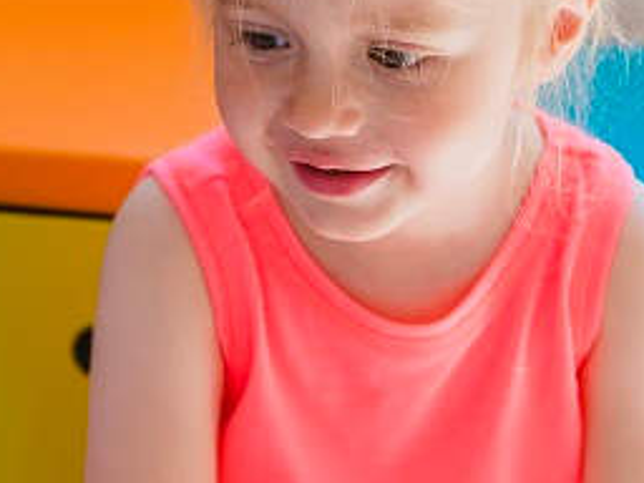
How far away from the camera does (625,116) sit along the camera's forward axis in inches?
57.1

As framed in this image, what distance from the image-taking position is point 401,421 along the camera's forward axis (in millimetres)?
1010

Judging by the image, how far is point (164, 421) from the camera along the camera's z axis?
971 millimetres

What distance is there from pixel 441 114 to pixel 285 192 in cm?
10

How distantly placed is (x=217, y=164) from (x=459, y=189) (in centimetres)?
13

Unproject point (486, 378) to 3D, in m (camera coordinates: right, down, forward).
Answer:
(0.08, 0.07, 1.00)

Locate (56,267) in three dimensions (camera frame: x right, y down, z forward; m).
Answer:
(-0.17, 0.02, 1.24)

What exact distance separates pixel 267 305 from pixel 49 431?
0.35 m

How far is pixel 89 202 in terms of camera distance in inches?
48.8

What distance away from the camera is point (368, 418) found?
1010mm

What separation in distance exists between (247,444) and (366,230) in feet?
0.52

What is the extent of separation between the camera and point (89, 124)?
4.16 ft

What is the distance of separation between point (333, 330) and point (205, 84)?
0.41m

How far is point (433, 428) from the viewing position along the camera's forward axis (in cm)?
102

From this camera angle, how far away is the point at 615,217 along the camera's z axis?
0.98 metres

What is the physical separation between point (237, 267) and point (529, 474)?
191mm

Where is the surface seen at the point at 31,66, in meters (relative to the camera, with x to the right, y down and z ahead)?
(-0.21, -0.12, 1.37)

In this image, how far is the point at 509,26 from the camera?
0.90 m
